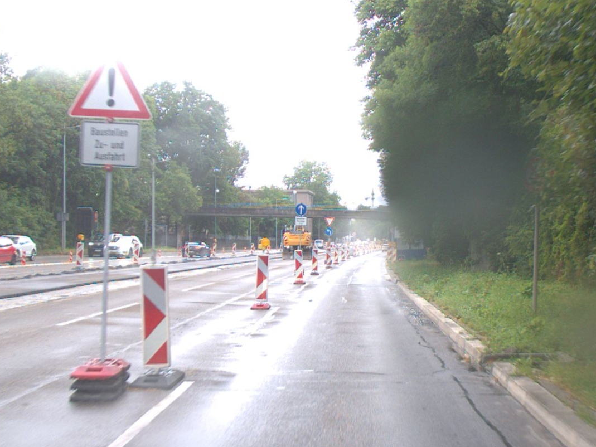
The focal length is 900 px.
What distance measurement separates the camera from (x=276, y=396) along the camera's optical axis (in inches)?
360

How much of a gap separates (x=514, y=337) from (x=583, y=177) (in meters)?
4.70

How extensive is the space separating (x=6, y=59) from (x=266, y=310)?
144ft

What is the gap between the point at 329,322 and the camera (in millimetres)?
17575

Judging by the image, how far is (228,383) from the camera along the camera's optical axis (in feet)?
32.2

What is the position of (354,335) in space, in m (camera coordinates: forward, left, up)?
(15.02, -0.95, -1.79)

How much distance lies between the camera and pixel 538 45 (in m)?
8.51

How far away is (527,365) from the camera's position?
32.6 ft

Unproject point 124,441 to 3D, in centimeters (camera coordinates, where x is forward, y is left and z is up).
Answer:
(710, 135, -162)

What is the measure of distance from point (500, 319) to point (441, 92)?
2137 centimetres

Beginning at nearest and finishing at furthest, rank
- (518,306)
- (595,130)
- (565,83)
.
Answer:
1. (595,130)
2. (565,83)
3. (518,306)

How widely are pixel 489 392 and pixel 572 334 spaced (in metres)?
3.11

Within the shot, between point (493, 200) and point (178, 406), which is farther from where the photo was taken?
point (493, 200)

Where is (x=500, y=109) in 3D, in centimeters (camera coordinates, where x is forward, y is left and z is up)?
(3112, -708, 381)

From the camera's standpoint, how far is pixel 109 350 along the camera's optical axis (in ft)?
41.8

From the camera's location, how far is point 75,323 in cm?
1661

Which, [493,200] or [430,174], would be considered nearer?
[493,200]

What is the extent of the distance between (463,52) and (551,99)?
77.8 feet

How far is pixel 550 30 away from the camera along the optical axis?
8.10 m

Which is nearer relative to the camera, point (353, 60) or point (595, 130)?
point (595, 130)

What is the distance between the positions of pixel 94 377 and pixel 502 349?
18.1 ft

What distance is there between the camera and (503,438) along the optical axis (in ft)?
23.3

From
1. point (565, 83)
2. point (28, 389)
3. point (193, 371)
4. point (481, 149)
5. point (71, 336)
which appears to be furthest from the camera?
point (481, 149)
